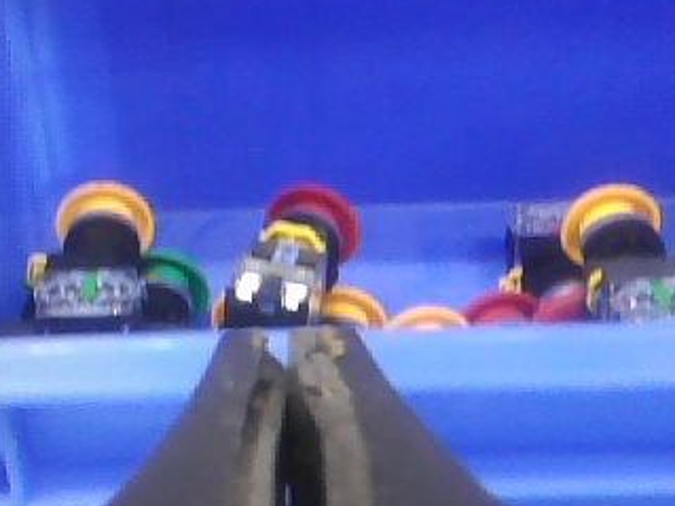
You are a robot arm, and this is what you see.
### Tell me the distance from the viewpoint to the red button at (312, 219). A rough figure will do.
382 millimetres

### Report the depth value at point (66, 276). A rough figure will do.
369 millimetres

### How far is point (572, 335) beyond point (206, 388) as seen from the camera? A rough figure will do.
85 millimetres

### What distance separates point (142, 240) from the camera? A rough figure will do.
405 millimetres

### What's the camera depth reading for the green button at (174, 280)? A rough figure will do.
394 millimetres

